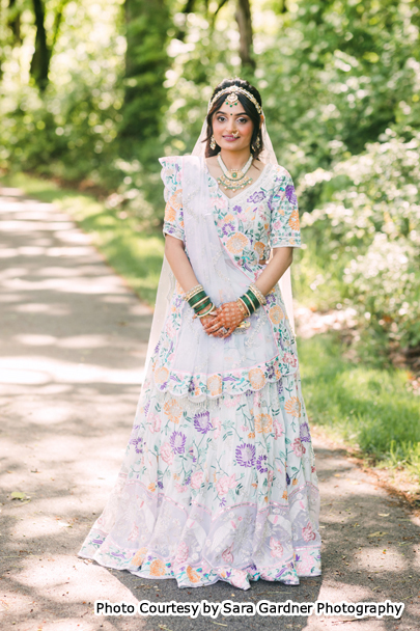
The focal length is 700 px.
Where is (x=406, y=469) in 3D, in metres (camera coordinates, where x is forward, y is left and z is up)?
(4.43, -1.24, -0.97)

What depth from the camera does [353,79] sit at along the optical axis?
347 inches

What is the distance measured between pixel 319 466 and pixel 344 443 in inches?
16.4

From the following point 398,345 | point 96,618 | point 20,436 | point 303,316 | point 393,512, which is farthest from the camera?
point 303,316

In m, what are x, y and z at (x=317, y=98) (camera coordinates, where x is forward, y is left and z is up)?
(10.45, -1.61, 3.24)

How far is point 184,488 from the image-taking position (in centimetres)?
326

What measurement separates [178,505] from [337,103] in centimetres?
722

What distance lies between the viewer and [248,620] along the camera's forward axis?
293cm

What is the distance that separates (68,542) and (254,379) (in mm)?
1240

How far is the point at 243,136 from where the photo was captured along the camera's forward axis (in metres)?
3.33

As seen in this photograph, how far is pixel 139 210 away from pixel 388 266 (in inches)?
362

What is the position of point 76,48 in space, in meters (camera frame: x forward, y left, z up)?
(21.73, 4.14, 8.27)

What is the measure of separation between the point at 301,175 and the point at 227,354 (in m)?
6.74

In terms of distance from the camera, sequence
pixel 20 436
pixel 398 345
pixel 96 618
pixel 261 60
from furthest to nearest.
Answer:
1. pixel 261 60
2. pixel 398 345
3. pixel 20 436
4. pixel 96 618

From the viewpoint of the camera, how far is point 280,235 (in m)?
3.38

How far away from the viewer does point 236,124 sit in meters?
3.33

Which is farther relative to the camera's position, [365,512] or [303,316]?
[303,316]

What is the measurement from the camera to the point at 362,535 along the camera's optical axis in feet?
12.1

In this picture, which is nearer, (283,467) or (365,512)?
(283,467)

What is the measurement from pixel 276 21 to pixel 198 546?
2641 cm

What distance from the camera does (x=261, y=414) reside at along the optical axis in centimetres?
326

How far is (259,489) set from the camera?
3.19 meters

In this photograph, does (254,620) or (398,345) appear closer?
(254,620)
